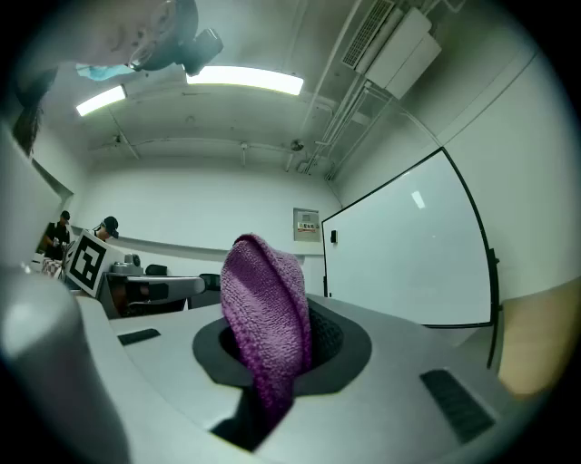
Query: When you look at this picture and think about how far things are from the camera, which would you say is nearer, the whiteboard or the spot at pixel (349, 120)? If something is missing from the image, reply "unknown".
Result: The whiteboard
